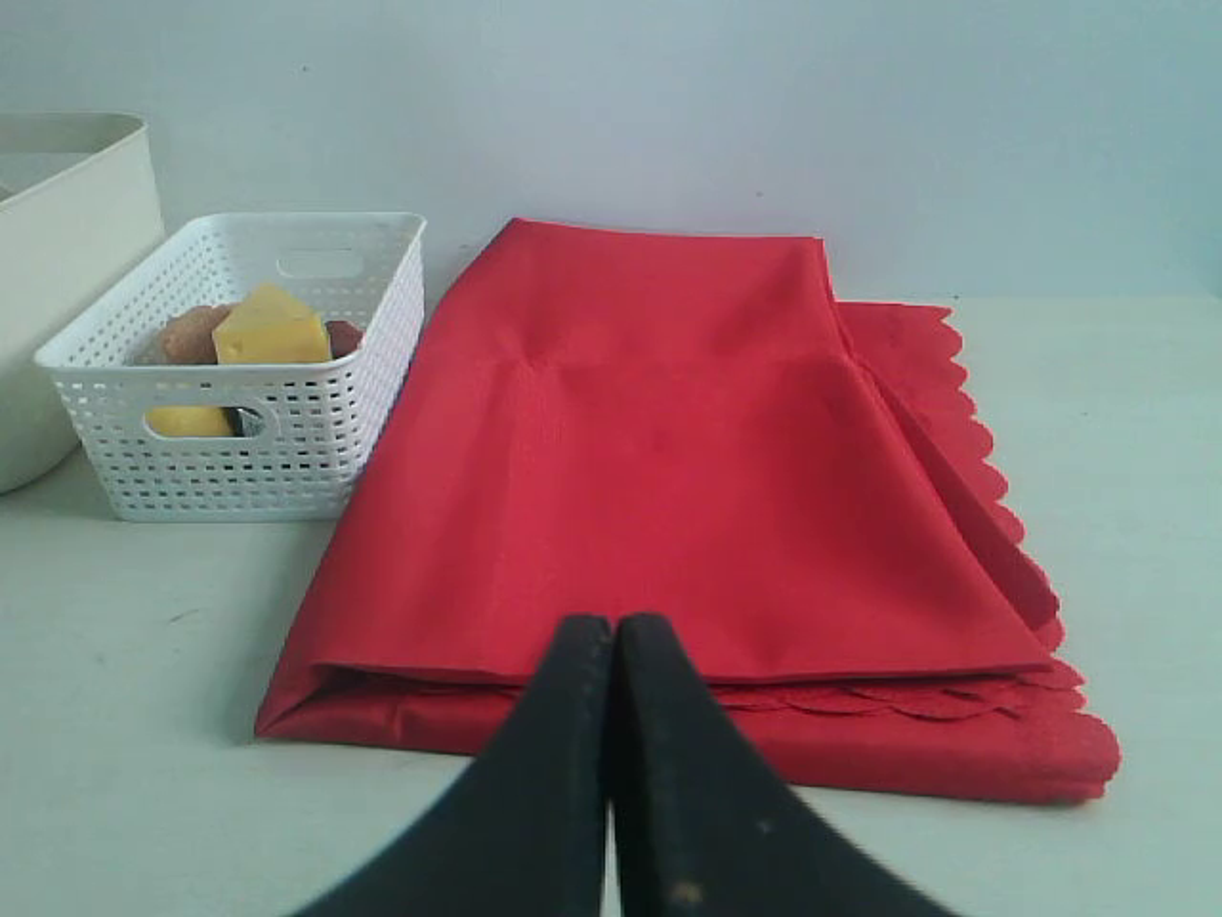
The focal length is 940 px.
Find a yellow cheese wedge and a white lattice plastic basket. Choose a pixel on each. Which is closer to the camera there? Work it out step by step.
Yellow cheese wedge: pixel (270, 325), depth ≈ 46.4 cm
White lattice plastic basket: pixel (350, 262), depth ≈ 61.3 cm
Depths: 46.4 < 61.3
Closer: yellow cheese wedge
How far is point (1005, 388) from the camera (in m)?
0.573
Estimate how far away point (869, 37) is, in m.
0.597
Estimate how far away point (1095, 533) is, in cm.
45.1
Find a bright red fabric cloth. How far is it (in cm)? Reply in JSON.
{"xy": [642, 421], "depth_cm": 52.2}
